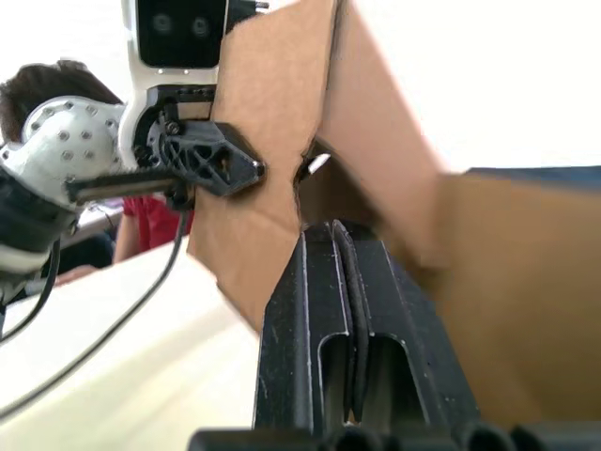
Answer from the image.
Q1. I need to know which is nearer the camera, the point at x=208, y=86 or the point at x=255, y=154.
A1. The point at x=255, y=154

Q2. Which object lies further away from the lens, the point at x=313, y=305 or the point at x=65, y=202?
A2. The point at x=65, y=202

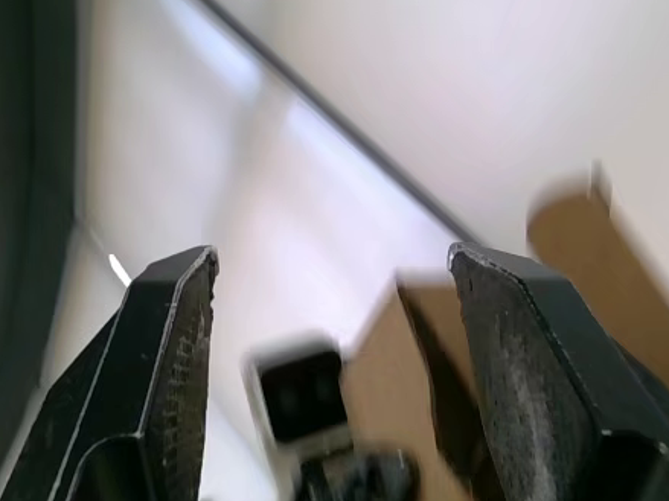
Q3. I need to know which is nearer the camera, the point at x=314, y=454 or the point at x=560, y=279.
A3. The point at x=560, y=279

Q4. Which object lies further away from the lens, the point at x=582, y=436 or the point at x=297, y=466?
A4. The point at x=297, y=466

